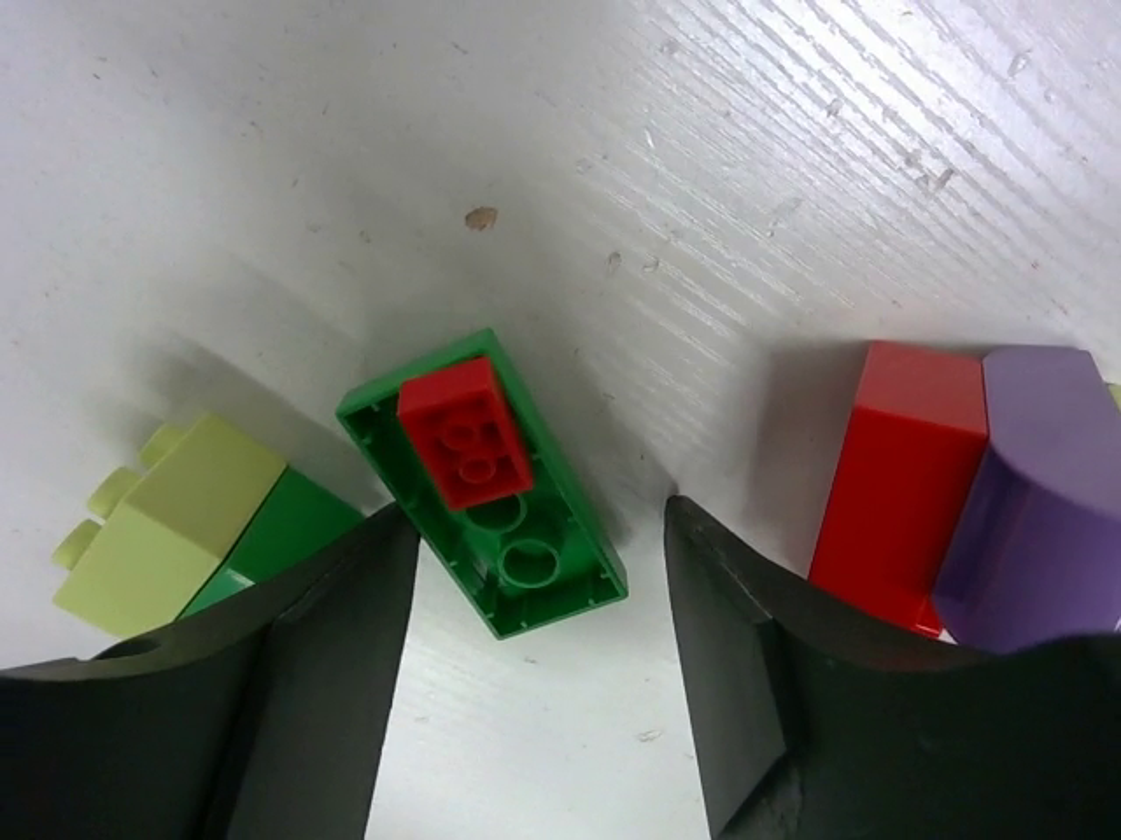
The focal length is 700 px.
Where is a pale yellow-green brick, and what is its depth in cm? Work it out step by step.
Pixel: (177, 517)
Edges: (93, 622), (228, 424)
Span in the image = √((228 − 93)² + (622 − 424)²) = 240 px
Actual span ≈ 4.3 cm
Distance = focal length × actual span / span in the image = 700 × 4.3 / 240 = 12.5 cm
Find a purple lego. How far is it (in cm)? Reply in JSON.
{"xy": [1029, 576], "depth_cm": 9.6}
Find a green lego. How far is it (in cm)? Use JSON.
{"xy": [531, 559], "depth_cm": 14.9}
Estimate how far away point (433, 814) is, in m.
0.214
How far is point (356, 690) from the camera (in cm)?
10.4
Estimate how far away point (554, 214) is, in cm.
12.0
